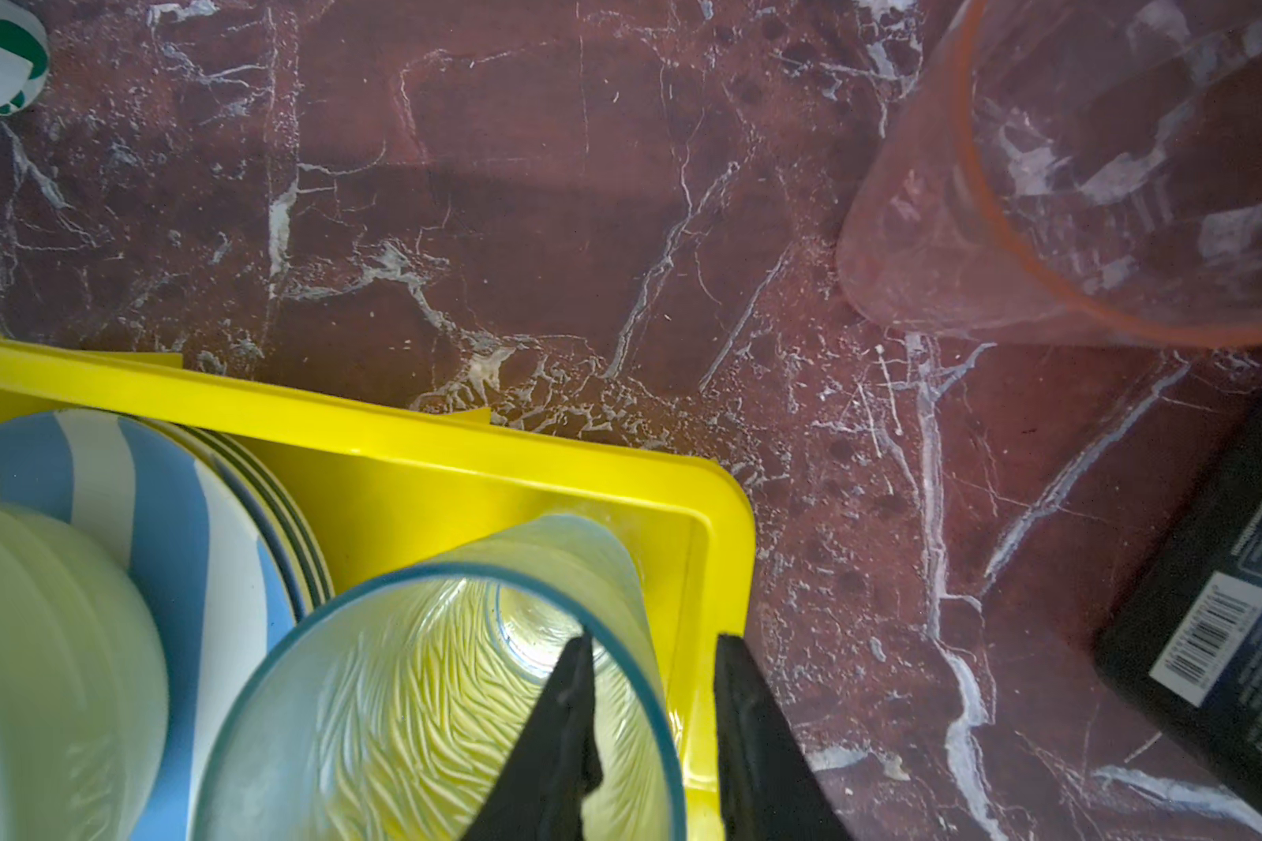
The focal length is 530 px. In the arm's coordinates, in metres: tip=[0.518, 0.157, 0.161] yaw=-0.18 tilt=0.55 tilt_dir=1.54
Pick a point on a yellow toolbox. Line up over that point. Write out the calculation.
Yellow toolbox: pixel (363, 451)
Spot straight below the gripper: (645, 661)
Offset right in the image ≈ -0.085 m
Offset up in the image ≈ 0.029 m
Image right, in the arm's axes = (cos(yaw), sin(yaw)) = (cos(-0.18), sin(-0.18)) = (0.984, -0.179)
Image up, in the arm's axes = (-sin(yaw), cos(yaw)) = (0.179, 0.984)
Move = offset right * image right + offset up * image up = -0.085 * (0.984, -0.179) + 0.029 * (0.179, 0.984) = (-0.078, 0.044) m
Target = tip + move = (0.518, 0.157) + (-0.078, 0.044) = (0.440, 0.201) m
Distance to move = sqrt((-0.078)^2 + 0.044^2) = 0.090 m
Lined up already (within 0.02 m)? 0.090 >= 0.02, so no
